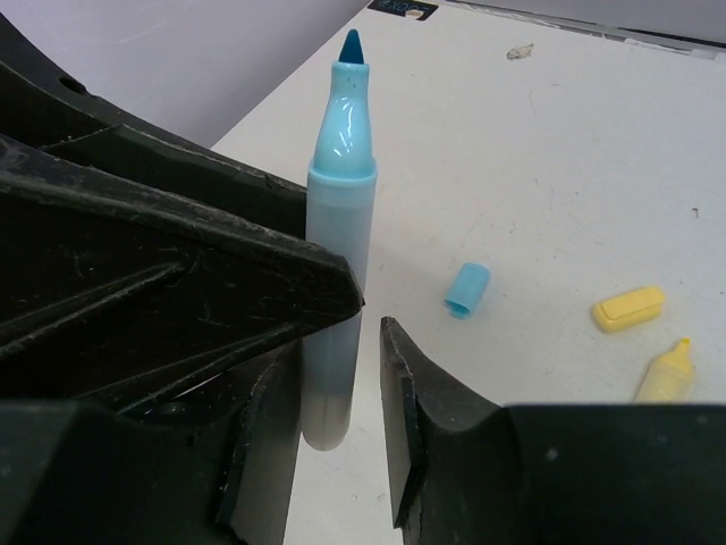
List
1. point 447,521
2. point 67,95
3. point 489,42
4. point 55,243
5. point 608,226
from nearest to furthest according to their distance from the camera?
1. point 447,521
2. point 55,243
3. point 67,95
4. point 608,226
5. point 489,42

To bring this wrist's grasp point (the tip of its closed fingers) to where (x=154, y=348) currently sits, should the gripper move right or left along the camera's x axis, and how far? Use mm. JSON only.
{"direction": "left", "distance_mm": 38}

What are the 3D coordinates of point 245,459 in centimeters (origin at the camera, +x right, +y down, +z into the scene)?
(-1.9, 2.9, 7.1)

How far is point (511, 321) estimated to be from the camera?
35.1cm

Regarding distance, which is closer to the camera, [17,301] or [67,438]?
[67,438]

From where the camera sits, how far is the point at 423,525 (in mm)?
70

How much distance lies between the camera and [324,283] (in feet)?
0.292

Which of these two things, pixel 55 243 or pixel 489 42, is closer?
pixel 55 243

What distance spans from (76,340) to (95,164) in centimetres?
4.3

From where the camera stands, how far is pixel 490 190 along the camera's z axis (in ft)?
1.371

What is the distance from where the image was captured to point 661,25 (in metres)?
0.469

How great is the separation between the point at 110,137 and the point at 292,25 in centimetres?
61.7

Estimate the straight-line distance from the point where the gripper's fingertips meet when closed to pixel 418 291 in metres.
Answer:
0.245

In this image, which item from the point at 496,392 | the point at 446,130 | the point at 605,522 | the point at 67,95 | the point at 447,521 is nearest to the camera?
the point at 605,522

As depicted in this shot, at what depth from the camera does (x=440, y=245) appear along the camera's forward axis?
0.405m

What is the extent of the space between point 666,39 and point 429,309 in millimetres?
394

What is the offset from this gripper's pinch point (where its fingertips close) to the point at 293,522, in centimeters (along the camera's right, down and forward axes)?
(-4.5, 16.3, 17.5)

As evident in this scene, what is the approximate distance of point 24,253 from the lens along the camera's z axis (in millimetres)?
81

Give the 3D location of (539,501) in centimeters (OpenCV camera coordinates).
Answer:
(1.2, 1.5, 3.0)

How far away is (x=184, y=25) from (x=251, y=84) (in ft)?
0.380

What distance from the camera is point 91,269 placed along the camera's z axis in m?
0.084

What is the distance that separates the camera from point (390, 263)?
411mm

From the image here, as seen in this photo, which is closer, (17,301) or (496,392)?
(17,301)

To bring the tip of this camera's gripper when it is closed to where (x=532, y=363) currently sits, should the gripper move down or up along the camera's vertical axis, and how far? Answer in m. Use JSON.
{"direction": "down", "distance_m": 0.047}

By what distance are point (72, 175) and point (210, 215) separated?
2.4cm

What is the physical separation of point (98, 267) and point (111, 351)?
0.80 inches

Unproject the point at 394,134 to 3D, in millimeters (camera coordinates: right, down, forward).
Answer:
(34, -160, 493)
